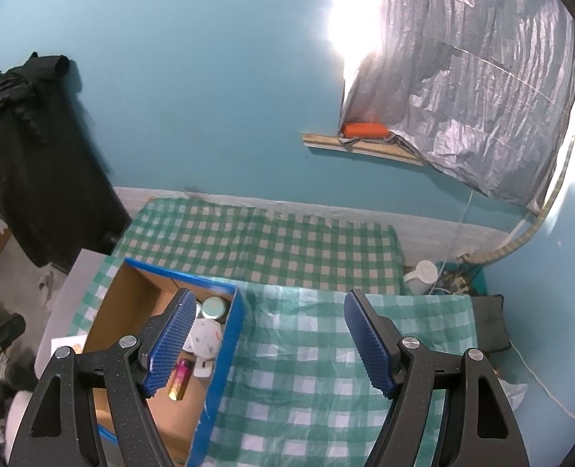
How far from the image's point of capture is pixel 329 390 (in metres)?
0.350

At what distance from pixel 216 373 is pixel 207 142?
770mm

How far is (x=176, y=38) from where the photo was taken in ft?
1.646

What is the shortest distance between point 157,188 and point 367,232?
0.977 m

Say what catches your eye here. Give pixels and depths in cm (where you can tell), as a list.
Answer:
- white jug (420,276): 97.3 cm
- cloth (320,389): 35.1 cm
- lighter (180,379): 34.1 cm
- dark cushion (487,322)

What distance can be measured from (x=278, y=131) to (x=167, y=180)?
583mm

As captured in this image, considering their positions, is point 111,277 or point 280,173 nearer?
point 111,277

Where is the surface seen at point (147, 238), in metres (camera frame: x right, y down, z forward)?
(-0.613, 0.023, 0.954)

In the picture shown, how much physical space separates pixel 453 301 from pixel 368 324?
49.1cm

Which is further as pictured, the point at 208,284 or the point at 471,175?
the point at 471,175

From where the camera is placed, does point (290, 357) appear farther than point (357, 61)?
No

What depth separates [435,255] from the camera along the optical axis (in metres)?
1.117

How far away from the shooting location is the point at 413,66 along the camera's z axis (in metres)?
0.533

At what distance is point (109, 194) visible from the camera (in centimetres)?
106.6

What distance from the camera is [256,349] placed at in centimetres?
39.4

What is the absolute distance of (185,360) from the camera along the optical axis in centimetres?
36.4

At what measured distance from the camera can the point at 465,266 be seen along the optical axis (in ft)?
3.624

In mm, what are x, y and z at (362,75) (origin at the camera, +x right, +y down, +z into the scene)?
(227, -456, 583)
